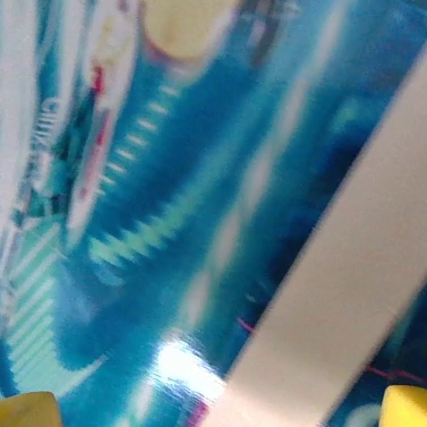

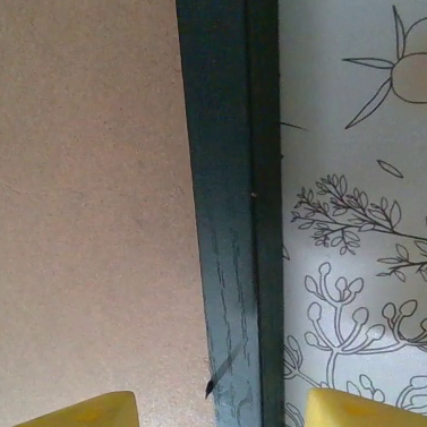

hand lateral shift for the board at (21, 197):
3 in left
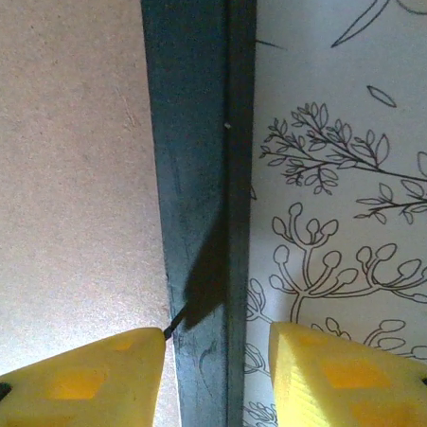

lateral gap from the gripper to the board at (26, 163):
2 in left
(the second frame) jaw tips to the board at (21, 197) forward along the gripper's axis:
3 in
